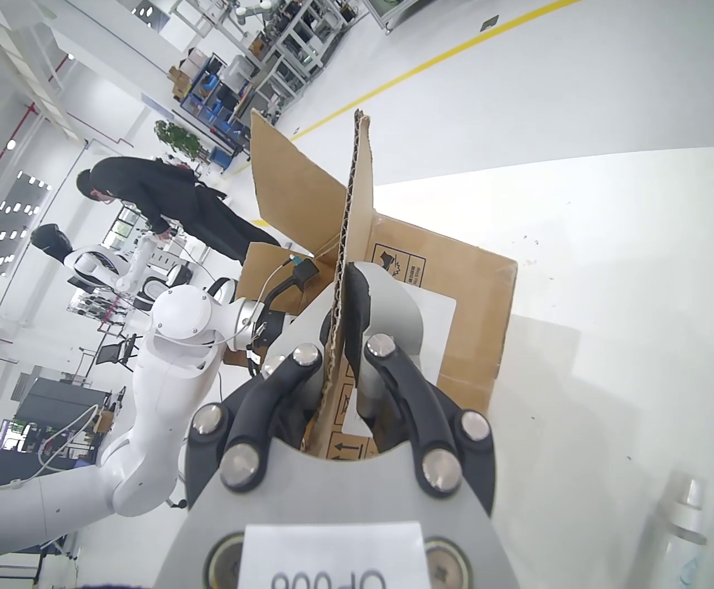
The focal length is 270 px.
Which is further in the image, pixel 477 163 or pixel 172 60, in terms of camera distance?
pixel 172 60

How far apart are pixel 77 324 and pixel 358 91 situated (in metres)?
7.092

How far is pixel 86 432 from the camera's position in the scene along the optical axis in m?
3.937

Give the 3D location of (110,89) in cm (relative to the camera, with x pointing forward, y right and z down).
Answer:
(531.3, -504.1, -427.6)

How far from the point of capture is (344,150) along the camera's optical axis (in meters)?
2.449

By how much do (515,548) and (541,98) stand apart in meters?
1.689

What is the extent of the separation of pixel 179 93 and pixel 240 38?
5.682 ft

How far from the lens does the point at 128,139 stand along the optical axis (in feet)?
19.588

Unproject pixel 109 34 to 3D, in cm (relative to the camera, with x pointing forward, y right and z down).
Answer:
(443.1, -441.8, -475.8)

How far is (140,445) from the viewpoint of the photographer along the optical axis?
397mm

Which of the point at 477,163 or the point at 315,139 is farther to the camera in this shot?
the point at 315,139

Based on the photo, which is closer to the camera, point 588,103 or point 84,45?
point 588,103

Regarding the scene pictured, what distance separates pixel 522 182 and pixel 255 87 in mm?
5964

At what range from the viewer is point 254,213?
3.492 metres

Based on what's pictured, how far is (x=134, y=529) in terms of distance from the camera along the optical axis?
2.090 metres

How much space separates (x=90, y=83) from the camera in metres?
5.126

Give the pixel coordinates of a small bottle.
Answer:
(683, 519)

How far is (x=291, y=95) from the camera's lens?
4760 mm
